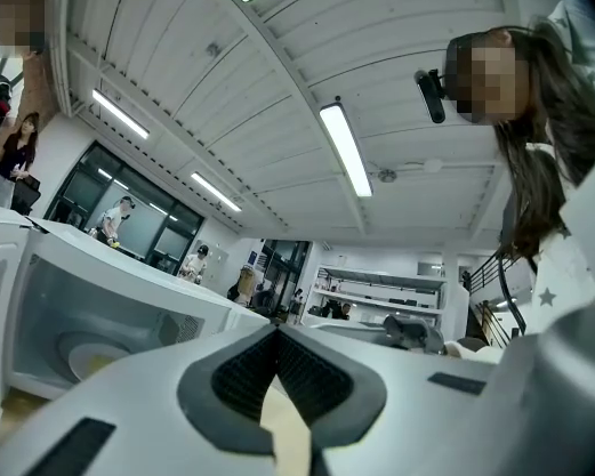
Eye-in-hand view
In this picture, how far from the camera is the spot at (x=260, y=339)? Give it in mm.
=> 85 mm
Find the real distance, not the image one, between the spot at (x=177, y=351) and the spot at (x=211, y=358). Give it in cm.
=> 1.7 cm
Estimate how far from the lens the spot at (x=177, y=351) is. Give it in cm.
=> 5.7 cm
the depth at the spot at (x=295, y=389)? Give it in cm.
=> 8.0 cm
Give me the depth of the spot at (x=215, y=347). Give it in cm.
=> 6.8 cm
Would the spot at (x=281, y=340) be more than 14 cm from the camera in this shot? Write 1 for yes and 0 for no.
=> 0
